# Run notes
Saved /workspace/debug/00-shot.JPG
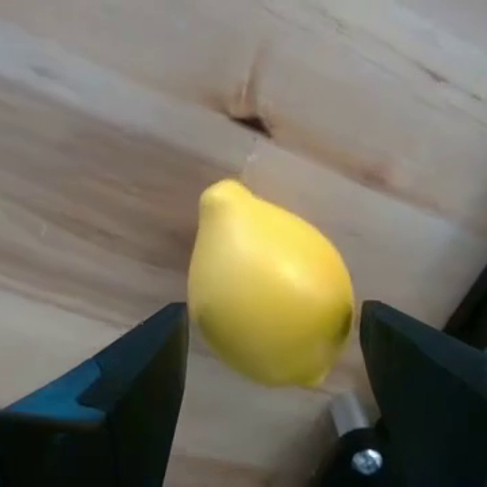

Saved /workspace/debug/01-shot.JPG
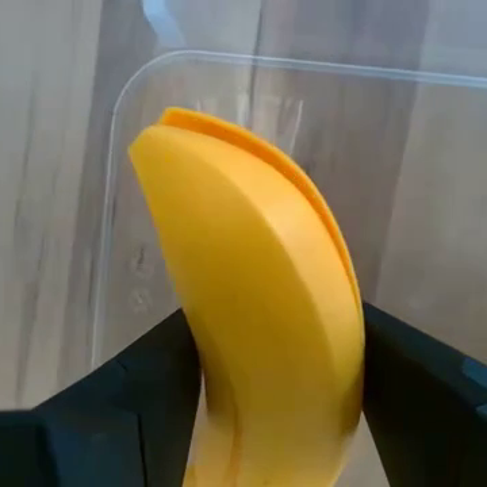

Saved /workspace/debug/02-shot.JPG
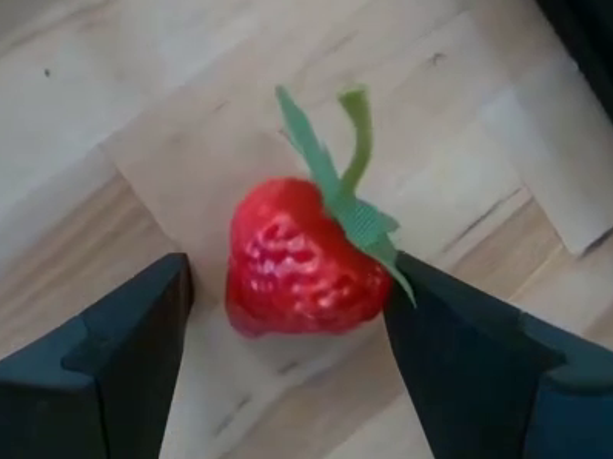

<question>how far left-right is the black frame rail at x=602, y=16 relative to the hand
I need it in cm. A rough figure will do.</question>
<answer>right: 7</answer>
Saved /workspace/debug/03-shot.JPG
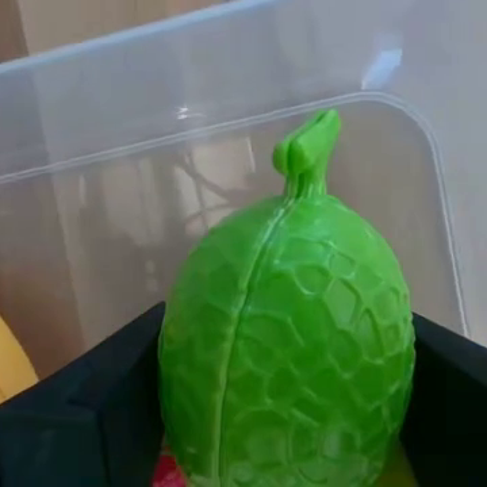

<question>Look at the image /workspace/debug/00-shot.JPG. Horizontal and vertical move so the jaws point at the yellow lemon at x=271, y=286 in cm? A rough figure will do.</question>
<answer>left: 0; up: 1</answer>
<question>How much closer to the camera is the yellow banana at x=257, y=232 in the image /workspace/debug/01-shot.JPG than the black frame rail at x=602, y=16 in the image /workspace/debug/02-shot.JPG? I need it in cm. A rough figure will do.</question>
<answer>3</answer>
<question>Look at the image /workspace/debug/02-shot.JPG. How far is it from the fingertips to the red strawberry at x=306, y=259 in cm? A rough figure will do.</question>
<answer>2</answer>
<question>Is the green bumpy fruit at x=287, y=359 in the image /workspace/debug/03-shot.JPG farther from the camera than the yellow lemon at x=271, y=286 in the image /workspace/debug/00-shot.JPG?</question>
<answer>No.</answer>
